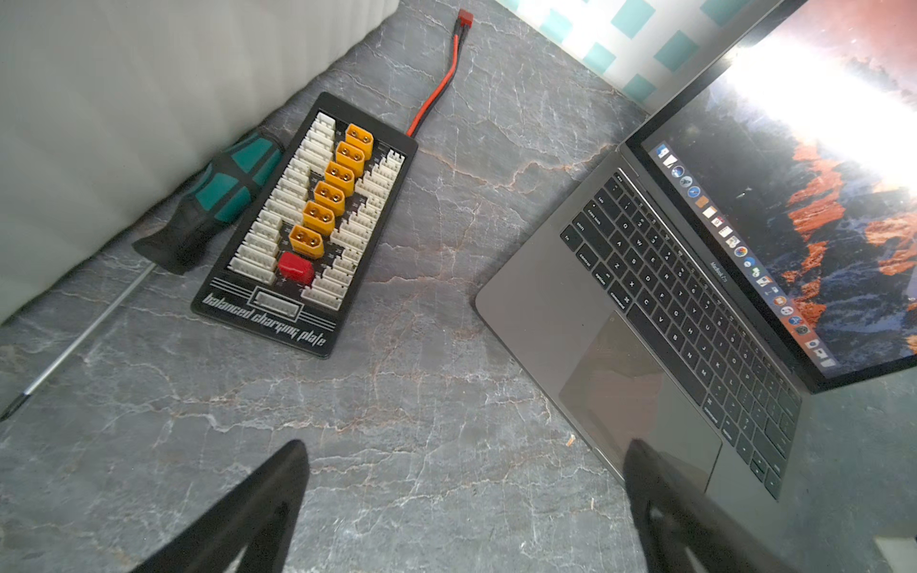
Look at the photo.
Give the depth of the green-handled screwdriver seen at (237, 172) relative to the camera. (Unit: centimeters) 17 centimeters.
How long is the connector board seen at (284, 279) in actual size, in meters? 0.14 meters.
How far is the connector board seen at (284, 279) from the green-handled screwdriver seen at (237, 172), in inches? 2 inches.
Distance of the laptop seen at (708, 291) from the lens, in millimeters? 296 millimeters.
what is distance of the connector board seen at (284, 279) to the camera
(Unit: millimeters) 167 millimeters.
